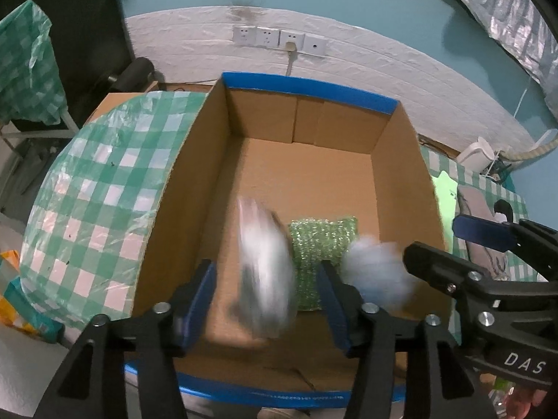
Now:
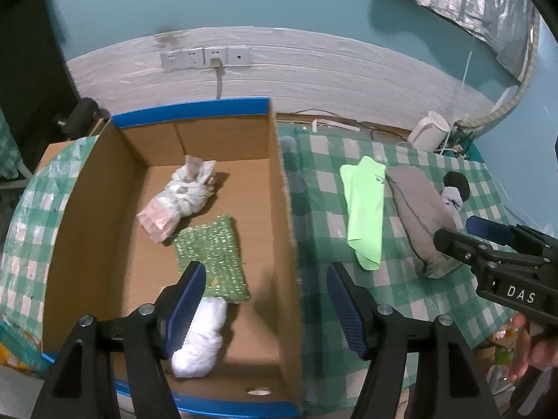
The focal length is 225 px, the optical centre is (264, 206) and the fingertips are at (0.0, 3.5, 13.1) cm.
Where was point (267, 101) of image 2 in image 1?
[395, 102]
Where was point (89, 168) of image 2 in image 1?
[199, 123]
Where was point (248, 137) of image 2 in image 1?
[359, 130]
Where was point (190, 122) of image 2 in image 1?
[314, 102]
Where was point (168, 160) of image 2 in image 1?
[269, 135]
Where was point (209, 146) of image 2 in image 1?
[316, 129]
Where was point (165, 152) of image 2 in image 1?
[270, 125]
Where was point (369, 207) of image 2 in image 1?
[446, 219]
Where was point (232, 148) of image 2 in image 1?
[338, 136]
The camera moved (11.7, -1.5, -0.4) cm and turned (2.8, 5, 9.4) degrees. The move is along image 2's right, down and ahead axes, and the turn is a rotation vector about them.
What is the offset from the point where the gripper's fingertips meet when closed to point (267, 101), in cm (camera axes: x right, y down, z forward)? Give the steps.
In image 1: (395, 102)
Lens distortion: too large to triangulate
Depth ≈ 24.7 cm
Right of the camera ≈ 0.3 cm
Down from the camera ≈ -12.4 cm
Offset = (right, down, depth) − fingertips = (0.3, -12.4, 24.7) − (0.0, 3.5, 13.1) = (0.3, -15.9, 11.6) cm
Would closing now pinch that exact spot? no
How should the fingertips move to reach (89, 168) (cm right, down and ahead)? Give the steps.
In image 1: (199, 123)
Lens distortion: too large to triangulate
Depth ≈ 20.9 cm
Right of the camera ≈ -21.3 cm
Down from the camera ≈ -4.5 cm
Offset = (right, down, depth) − fingertips = (-21.3, -4.5, 20.9) − (0.0, 3.5, 13.1) = (-21.3, -8.0, 7.8) cm
Would closing now pinch that exact spot? no
